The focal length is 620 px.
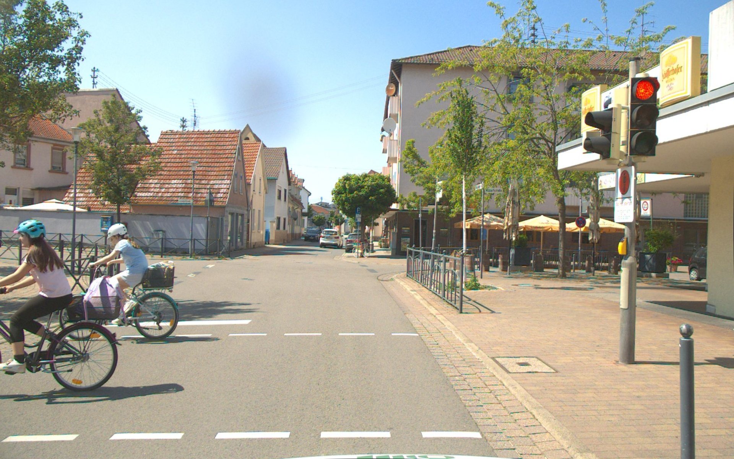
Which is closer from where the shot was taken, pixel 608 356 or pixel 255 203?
pixel 608 356

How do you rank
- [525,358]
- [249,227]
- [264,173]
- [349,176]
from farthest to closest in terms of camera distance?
[264,173] → [249,227] → [349,176] → [525,358]

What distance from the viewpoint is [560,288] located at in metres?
15.4

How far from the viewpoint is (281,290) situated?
1591 cm

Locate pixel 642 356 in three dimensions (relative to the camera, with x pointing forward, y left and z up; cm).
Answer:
(706, -308, -142)

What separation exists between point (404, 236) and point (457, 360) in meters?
33.7

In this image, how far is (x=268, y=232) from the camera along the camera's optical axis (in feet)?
187

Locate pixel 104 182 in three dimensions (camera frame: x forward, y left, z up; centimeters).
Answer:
(3406, 1479, 226)

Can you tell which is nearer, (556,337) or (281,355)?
(281,355)

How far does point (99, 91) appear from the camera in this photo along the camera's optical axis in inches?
1892

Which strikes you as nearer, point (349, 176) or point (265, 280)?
point (265, 280)

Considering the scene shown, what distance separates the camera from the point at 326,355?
7349 millimetres

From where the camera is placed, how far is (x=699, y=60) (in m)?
8.61

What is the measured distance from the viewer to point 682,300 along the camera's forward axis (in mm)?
12998

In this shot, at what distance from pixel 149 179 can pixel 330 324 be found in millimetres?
33635

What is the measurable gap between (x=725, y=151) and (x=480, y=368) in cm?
658

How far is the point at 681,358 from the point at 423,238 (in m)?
34.8

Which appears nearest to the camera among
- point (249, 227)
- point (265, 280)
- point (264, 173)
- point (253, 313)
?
point (253, 313)

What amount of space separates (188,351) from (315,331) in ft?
6.73

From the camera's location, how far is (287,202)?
66.2m

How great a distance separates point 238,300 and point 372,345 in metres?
6.47

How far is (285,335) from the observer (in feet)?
27.9

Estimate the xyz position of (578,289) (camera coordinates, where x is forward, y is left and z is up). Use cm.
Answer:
(1528, -509, -150)
